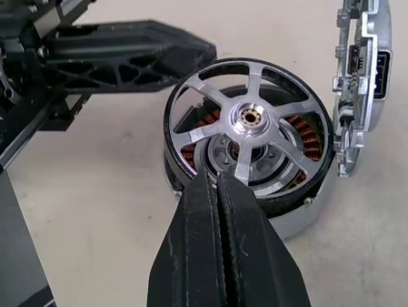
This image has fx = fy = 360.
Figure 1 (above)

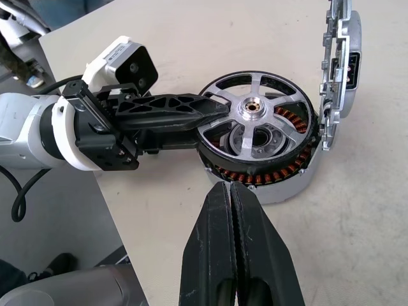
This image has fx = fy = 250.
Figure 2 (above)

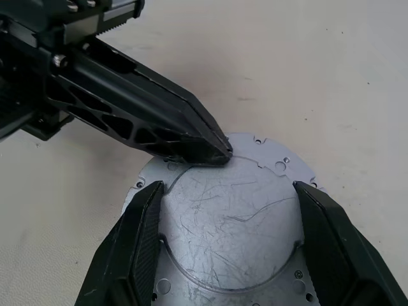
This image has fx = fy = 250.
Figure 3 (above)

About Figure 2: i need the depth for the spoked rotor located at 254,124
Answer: ~15.7 centimetres
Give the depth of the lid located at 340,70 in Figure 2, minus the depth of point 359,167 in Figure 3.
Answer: -4.5 centimetres
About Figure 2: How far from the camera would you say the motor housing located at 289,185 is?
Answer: ~15.7 centimetres
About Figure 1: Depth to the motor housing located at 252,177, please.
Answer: ~17.0 centimetres
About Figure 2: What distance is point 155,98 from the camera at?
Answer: ~16.4 centimetres
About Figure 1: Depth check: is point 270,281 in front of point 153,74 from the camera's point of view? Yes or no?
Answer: yes
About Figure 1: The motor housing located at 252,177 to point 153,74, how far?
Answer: ~6.6 centimetres
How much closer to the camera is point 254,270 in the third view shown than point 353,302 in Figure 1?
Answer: 7.0 centimetres
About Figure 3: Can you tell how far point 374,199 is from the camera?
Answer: ~13.9 centimetres
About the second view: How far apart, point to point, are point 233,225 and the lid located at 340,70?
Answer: ~7.9 centimetres
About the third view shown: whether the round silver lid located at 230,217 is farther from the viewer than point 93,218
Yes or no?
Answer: no
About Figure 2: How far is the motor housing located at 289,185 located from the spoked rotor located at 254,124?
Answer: ~4.4 centimetres
